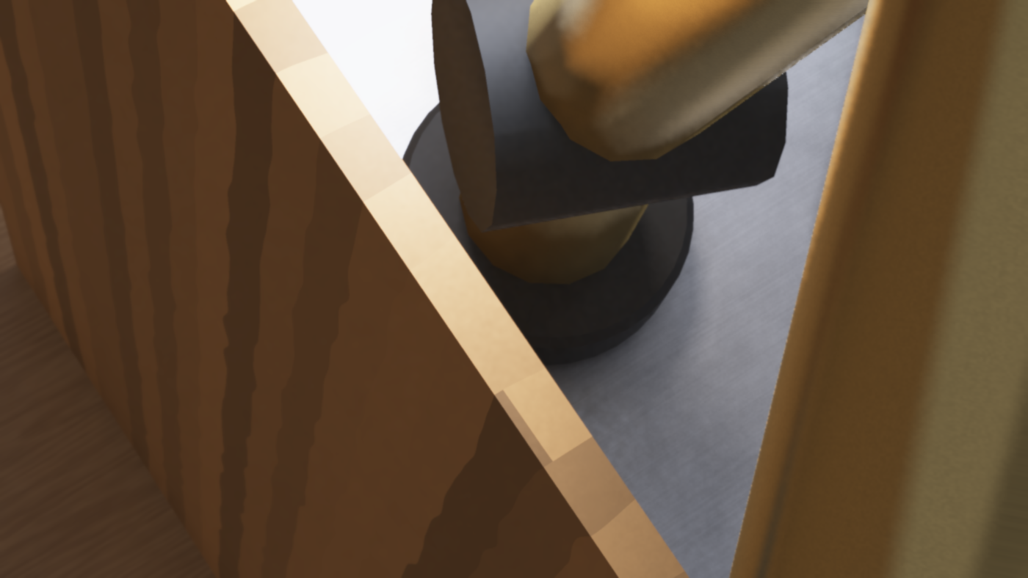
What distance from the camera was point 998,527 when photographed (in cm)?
32.9

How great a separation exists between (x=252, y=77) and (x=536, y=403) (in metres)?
0.164

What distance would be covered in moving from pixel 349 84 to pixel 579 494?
16.5 centimetres

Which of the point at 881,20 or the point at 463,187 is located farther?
the point at 463,187

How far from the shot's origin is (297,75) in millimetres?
734

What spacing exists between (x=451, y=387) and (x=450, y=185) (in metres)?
0.193

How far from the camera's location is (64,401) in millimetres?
1840

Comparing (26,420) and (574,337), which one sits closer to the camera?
(574,337)

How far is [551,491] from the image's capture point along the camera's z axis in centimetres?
71.0

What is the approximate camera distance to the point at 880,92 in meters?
0.342

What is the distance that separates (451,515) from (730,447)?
0.488 feet

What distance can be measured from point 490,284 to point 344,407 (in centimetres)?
8.8

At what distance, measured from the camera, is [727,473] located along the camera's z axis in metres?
0.942

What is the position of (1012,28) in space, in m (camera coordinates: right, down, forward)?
(0.076, -0.040, 0.321)

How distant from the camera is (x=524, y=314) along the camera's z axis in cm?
91.5

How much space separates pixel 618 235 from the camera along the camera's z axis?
34.70 inches

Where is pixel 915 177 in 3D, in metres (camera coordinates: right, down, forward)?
(0.064, -0.018, 0.333)

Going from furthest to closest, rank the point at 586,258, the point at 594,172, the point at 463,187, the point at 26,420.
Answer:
the point at 26,420
the point at 586,258
the point at 463,187
the point at 594,172

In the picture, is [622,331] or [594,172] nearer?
[594,172]

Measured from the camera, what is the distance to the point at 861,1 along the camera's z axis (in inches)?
21.37

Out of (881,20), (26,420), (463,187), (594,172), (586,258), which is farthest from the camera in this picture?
(26,420)

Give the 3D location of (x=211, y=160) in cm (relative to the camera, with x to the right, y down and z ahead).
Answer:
(-13.0, -5.5, 90.4)
